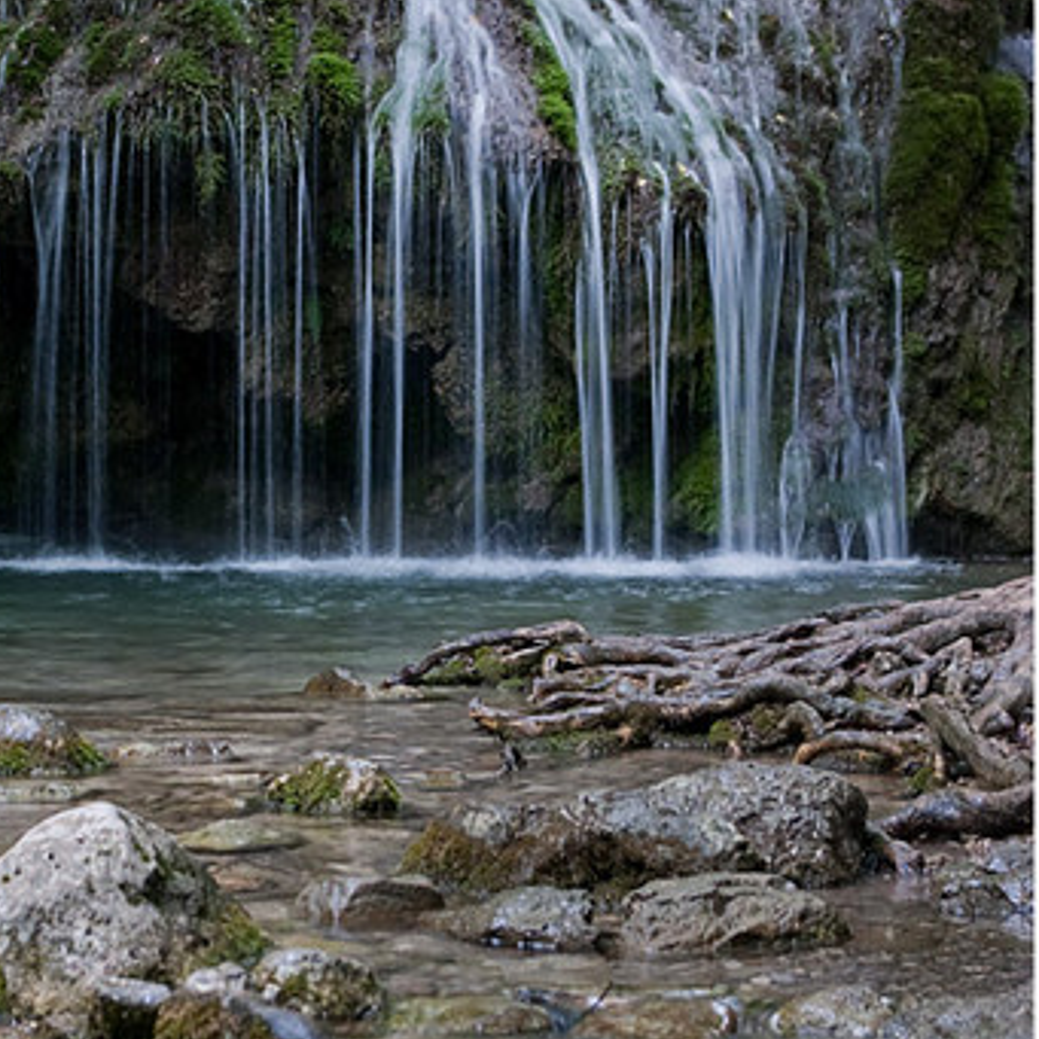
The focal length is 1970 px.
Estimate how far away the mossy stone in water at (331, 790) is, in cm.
495.3
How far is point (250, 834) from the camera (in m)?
4.629
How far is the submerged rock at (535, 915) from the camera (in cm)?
389.6
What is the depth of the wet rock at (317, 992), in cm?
337.5
